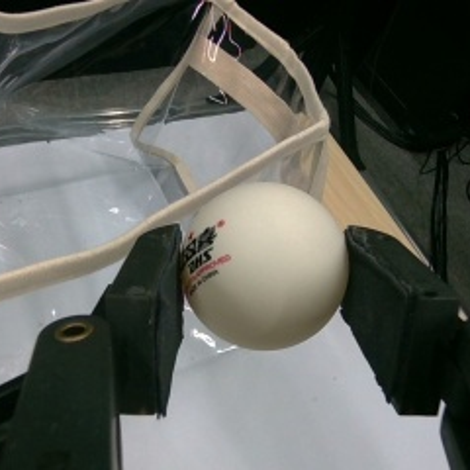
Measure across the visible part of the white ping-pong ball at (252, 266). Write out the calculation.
Physical size ≈ 3.4 cm
Edge pixels: (183, 266), (347, 266)
Size in the image = 347 − 183 = 164 px
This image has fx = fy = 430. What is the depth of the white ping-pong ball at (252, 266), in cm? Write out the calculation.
Depth = focal length × physical size / size in the image = 430 × 3.4 / 164 = 8.9 cm
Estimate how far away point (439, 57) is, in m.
1.33
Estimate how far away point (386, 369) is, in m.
0.08
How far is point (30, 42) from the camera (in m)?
0.26
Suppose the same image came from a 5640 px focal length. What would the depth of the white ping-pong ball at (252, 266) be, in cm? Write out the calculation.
Depth = focal length × physical size / size in the image = 5640 × 3.4 / 164 = 116.9 cm
